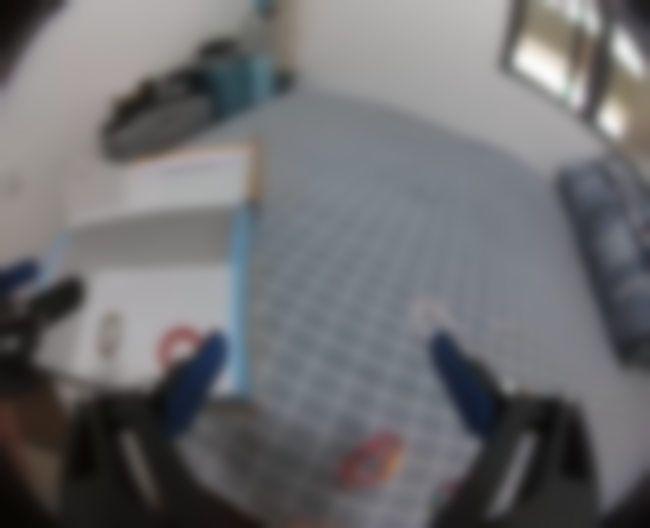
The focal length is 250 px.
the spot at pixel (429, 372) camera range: 30.2 centimetres
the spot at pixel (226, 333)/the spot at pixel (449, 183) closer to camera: The spot at pixel (226, 333)
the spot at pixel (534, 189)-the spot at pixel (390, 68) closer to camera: The spot at pixel (534, 189)
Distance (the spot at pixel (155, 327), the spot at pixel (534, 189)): 123.9 centimetres
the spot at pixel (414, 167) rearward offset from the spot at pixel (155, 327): 43.3 centimetres
